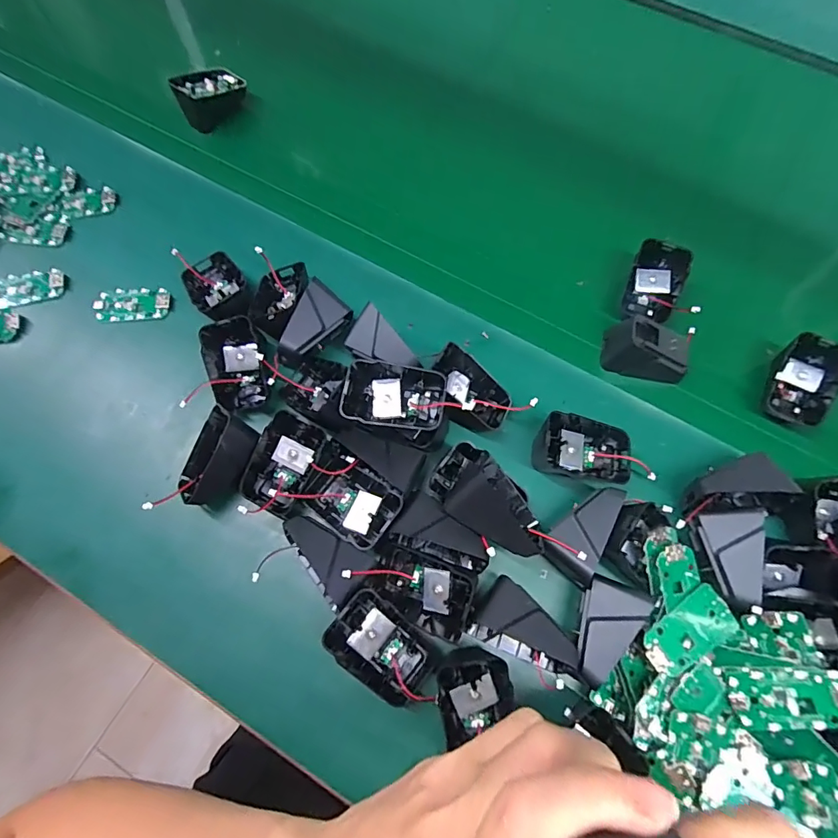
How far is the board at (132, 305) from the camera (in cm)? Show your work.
Edges: (91, 306), (172, 304)
Actual size ≈ 7.0 cm
Size in pixels = √((172 - 91)² + (306 - 304)²) = 81 px
Focal length ≈ 470 px
Depth = focal length × actual size / size in pixels = 470 × 7.0 / 81 = 40.6 cm
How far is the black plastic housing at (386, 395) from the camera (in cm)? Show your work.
Edges: (342, 388), (444, 403)
Actual size ≈ 7.2 cm
Size in pixels = √((444 - 342)² + (403 - 388)²) = 103 px
Depth = focal length × actual size / size in pixels = 470 × 7.2 / 103 = 32.9 cm
